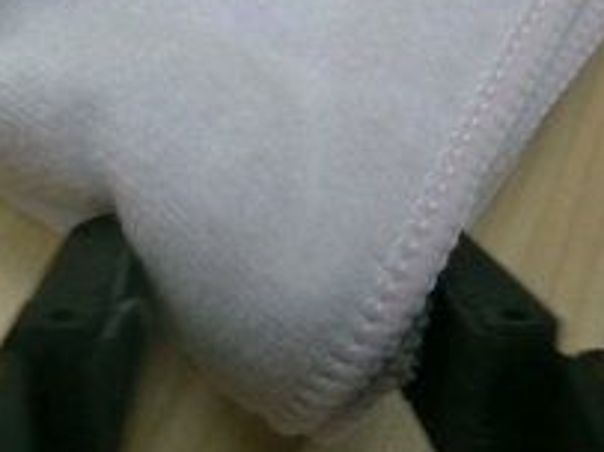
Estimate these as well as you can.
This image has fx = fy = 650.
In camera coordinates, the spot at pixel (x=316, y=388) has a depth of 8.6 centimetres.
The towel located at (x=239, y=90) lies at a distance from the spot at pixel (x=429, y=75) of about 3.3 centimetres.
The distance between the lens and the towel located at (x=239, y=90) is 9.9 centimetres.
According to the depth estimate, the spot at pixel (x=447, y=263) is 8.9 centimetres from the camera.
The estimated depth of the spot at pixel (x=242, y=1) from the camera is 12.2 centimetres.
